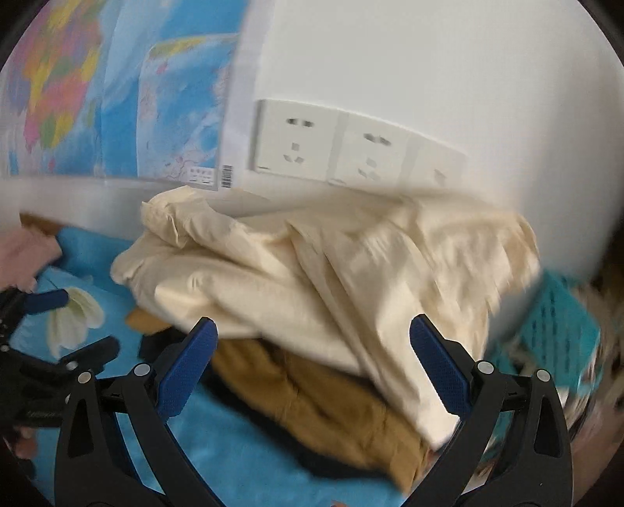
Question: Checking: how far is the spot at pixel (316, 275) from my camera right now, in mm?
Answer: 195

Question: If I'm looking through this camera, how far away is the cream garment at (312, 280), in mm? Don't guess: give "not visible" if it isn't shown.
Answer: 196

